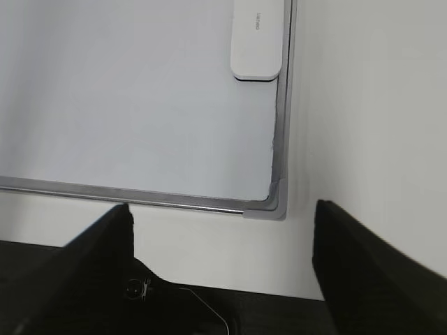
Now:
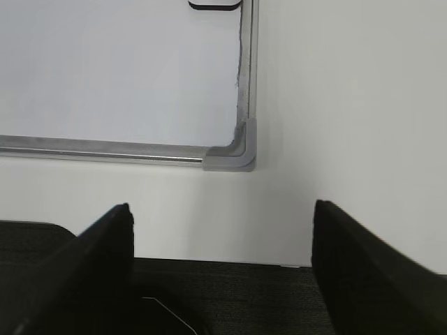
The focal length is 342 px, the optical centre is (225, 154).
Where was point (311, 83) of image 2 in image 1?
[334, 146]
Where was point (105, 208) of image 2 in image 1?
[169, 246]
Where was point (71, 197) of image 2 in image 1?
[143, 236]
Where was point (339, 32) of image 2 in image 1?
[360, 101]
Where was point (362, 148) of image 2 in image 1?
[374, 205]
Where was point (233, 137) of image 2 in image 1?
[268, 193]
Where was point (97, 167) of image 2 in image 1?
[162, 213]
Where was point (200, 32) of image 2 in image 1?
[242, 101]
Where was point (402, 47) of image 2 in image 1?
[415, 115]
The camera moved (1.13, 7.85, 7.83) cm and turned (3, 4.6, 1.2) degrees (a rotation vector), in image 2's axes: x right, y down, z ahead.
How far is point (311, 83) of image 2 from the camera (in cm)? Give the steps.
Match in image 1: (334, 146)
Lens distortion: small
With the camera's turn undone = (334, 146) rotated by (-3, -4.6, -1.2) degrees = (304, 162)
Disparity in y = 162 - 83 = 79 px
Pixels from centre = 162 - 154 = 8 px
Depth = (focal length * move down - pixels from centre * move ahead) / disparity = (342 * 7.85 - 8 * 7.83) / 79 = (2684.7 - 62.64) / 79 = 2622.06 / 79 = 33.2 cm
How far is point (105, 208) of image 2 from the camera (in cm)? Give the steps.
Match in image 1: (169, 246)
Lens distortion: small
With the camera's turn undone = (169, 246) rotated by (-3, -4.6, -1.2) degrees = (141, 269)
Disparity in y = 269 - 208 = 61 px
Pixels from centre = 269 - 154 = 115 px
Depth = (focal length * move down - pixels from centre * move ahead) / disparity = (342 * 7.85 - 115 * 7.83) / 61 = (2684.7 - 900.45) / 61 = 1784.25 / 61 = 29.2 cm
